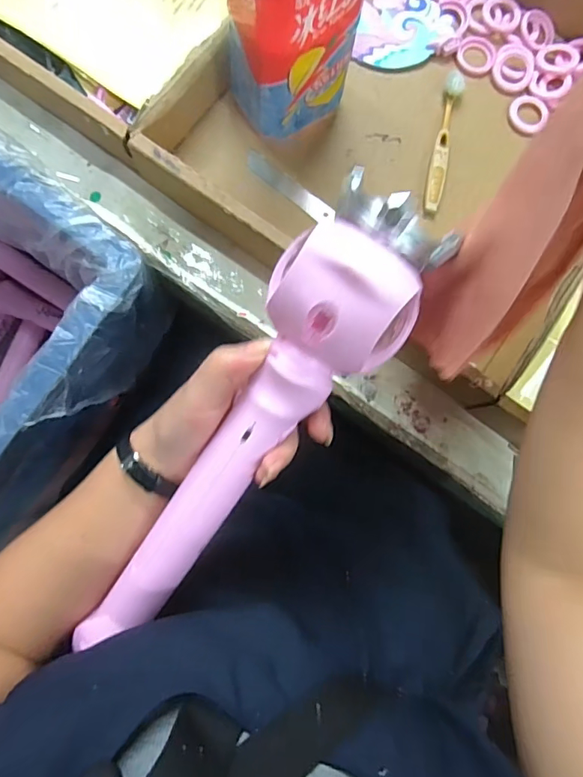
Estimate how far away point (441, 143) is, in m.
0.423
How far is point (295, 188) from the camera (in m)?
0.411
